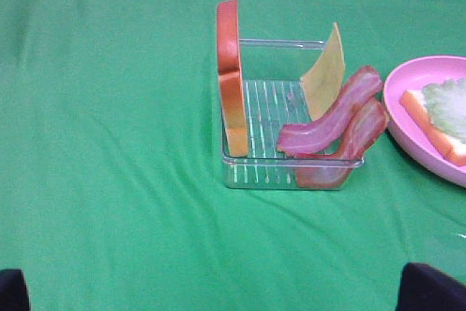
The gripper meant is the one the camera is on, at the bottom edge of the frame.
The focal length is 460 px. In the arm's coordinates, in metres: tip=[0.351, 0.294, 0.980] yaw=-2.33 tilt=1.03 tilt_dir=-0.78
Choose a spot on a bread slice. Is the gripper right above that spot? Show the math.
Bread slice: at (461, 154)
Spot straight below the gripper: below the picture
Offset right in the picture ~ 0.270 m
Offset up in the picture ~ 0.265 m
Picture right, in the arm's axes = (cos(yaw), sin(yaw)) = (cos(-2.33), sin(-2.33)) = (-0.688, -0.725)
Picture up, in the arm's axes = (-sin(yaw), cos(yaw)) = (0.725, -0.688)
Move = offset right * picture right + offset up * picture up = 0.270 * (-0.688, -0.725) + 0.265 * (0.725, -0.688) = (0.006, -0.378) m
New position = tip + move = (0.351, 0.294) + (0.006, -0.378) = (0.357, -0.084) m
Length of the move = sqrt(0.006**2 + (-0.378)**2) = 0.378 m
Lined up (within 0.02 m)? 0.378 >= 0.02, so no
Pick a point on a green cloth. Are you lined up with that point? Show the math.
Green cloth: at (192, 300)
Spot straight below the gripper: below the picture
Offset right in the picture ~ -0.001 m
Offset up in the picture ~ 0.108 m
Picture right, in the arm's axes = (cos(yaw), sin(yaw)) = (cos(-2.33), sin(-2.33)) = (-0.688, -0.725)
Picture up, in the arm's axes = (-sin(yaw), cos(yaw)) = (0.725, -0.688)
Move = offset right * picture right + offset up * picture up = -0.001 * (-0.688, -0.725) + 0.108 * (0.725, -0.688) = (0.079, -0.074) m
New position = tip + move = (0.351, 0.294) + (0.079, -0.074) = (0.430, 0.220) m
Length of the move = sqrt(0.079**2 + (-0.074)**2) = 0.108 m
Lined up (within 0.02 m)? 0.108 >= 0.02, so no
